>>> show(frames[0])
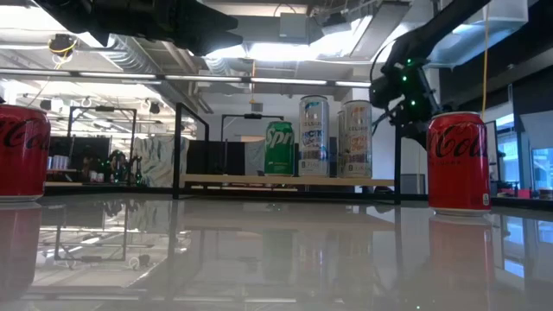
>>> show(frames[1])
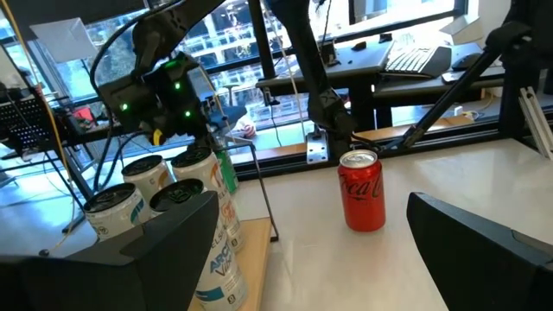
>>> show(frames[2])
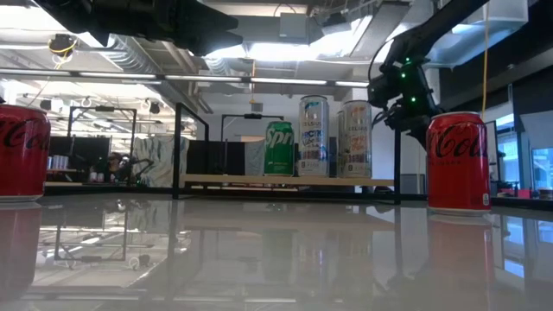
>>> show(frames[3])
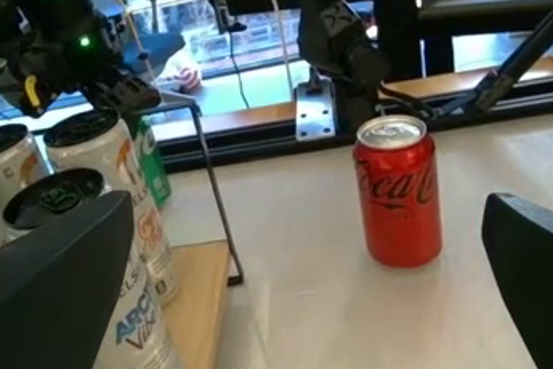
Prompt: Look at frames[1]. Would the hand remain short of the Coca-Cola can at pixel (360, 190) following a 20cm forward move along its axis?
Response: yes

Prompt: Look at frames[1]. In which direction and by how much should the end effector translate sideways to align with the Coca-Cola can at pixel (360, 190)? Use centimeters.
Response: 10.8 right

